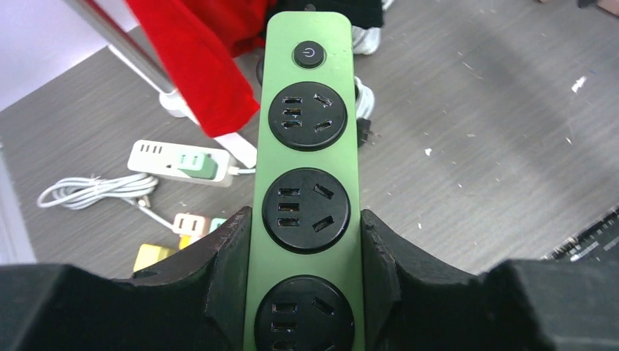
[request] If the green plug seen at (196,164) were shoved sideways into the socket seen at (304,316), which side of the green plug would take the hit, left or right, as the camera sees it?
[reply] right
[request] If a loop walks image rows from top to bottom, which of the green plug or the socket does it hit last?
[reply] the socket
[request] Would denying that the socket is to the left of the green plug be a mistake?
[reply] no
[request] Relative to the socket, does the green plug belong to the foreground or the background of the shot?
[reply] the background
